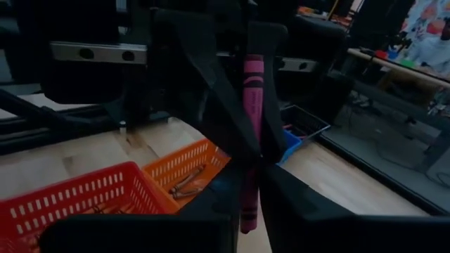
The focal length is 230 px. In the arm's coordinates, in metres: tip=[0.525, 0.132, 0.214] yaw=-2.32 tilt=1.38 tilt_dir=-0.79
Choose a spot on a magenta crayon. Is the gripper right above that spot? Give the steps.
Magenta crayon: at (254, 63)
Going straight down, the gripper lands at: (249, 166)
Gap right in the picture ≈ -0.008 m (as if seen from straight overhead; perspective puts the point's pixel right of the landing spot)
Gap up in the picture ≈ 0.017 m
Picture right, in the arm's axes = (cos(yaw), sin(yaw)) = (cos(-2.32), sin(-2.32)) = (-0.681, -0.732)
Picture up, in the arm's axes = (-sin(yaw), cos(yaw)) = (0.732, -0.681)
Move = gap right × picture right + gap up × picture up = -0.008 × (-0.681, -0.732) + 0.017 × (0.732, -0.681) = (0.018, -0.006) m
New position = tip + move = (0.525, 0.132) + (0.018, -0.006) = (0.543, 0.126) m
Length of the move = √(0.018² + (-0.006)²) = 0.019 m
Lined up (within 0.02 m)? 0.019 < 0.02, so yes
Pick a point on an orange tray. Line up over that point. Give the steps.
Orange tray: at (171, 169)
Going straight down, the gripper lands at: (249, 166)
Gap right in the picture ≈ -0.064 m
Gap up in the picture ≈ 0.188 m
Picture right, in the arm's axes = (cos(yaw), sin(yaw)) = (cos(-2.32), sin(-2.32)) = (-0.681, -0.732)
Picture up, in the arm's axes = (-sin(yaw), cos(yaw)) = (0.732, -0.681)
Move = gap right × picture right + gap up × picture up = -0.064 × (-0.681, -0.732) + 0.188 × (0.732, -0.681) = (0.181, -0.081) m
New position = tip + move = (0.525, 0.132) + (0.181, -0.081) = (0.706, 0.051) m
Length of the move = √(0.181² + (-0.081)²) = 0.198 m
Lined up before the move (within 0.02 m)? 0.198 ≥ 0.02, so no
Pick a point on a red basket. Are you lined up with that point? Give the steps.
Red basket: at (114, 186)
Going straight down, the gripper lands at: (249, 166)
Gap right in the picture ≈ -0.132 m
Gap up in the picture ≈ 0.141 m (as if seen from straight overhead; perspective puts the point's pixel below the landing spot)
Picture right, in the arm's axes = (cos(yaw), sin(yaw)) = (cos(-2.32), sin(-2.32)) = (-0.681, -0.732)
Picture up, in the arm's axes = (-sin(yaw), cos(yaw)) = (0.732, -0.681)
Move = gap right × picture right + gap up × picture up = -0.132 × (-0.681, -0.732) + 0.141 × (0.732, -0.681) = (0.193, 0.001) m
New position = tip + move = (0.525, 0.132) + (0.193, 0.001) = (0.718, 0.133) m
Length of the move = √(0.193² + 0.001²) = 0.193 m
Lined up (within 0.02 m)? 0.193 ≥ 0.02, so no
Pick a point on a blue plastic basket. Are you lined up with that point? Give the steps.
Blue plastic basket: at (292, 140)
Going straight down, the gripper lands at: (249, 166)
Gap right in the picture ≈ 0.164 m
Gap up in the picture ≈ 0.311 m
Picture right, in the arm's axes = (cos(yaw), sin(yaw)) = (cos(-2.32), sin(-2.32)) = (-0.681, -0.732)
Picture up, in the arm's axes = (-sin(yaw), cos(yaw)) = (0.732, -0.681)
Move = gap right × picture right + gap up × picture up = 0.164 × (-0.681, -0.732) + 0.311 × (0.732, -0.681) = (0.116, -0.332) m
New position = tip + move = (0.525, 0.132) + (0.116, -0.332) = (0.641, -0.200) m
Length of the move = √(0.116² + (-0.332)²) = 0.352 m
Lined up (within 0.02 m)? 0.352 ≥ 0.02, so no
